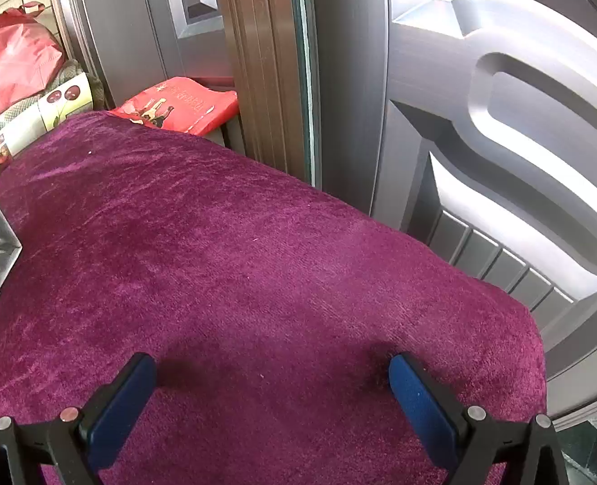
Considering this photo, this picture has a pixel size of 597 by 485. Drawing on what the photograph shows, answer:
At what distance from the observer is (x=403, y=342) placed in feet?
0.357

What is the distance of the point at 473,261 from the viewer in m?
0.405

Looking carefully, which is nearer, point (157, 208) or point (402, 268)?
point (402, 268)

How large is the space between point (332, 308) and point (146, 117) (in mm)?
677

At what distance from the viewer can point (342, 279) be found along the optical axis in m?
0.128

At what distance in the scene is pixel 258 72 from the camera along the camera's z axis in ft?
0.992

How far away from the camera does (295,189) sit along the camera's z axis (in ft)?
0.567

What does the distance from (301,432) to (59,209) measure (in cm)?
27.5

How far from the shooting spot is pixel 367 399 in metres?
0.094

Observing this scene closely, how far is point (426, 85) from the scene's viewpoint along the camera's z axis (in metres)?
0.294

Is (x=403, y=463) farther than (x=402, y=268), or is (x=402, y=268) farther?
(x=402, y=268)

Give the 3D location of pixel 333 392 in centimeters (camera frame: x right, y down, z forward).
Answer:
(1.5, 5.8, 9.7)

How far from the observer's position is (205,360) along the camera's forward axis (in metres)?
0.105

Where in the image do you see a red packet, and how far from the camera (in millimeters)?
[180,103], 557 millimeters

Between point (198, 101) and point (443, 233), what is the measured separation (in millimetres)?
574

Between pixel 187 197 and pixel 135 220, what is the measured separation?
40 millimetres

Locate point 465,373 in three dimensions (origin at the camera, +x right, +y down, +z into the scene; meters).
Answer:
(0.076, 0.055, 0.097)

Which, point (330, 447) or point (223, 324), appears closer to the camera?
point (330, 447)
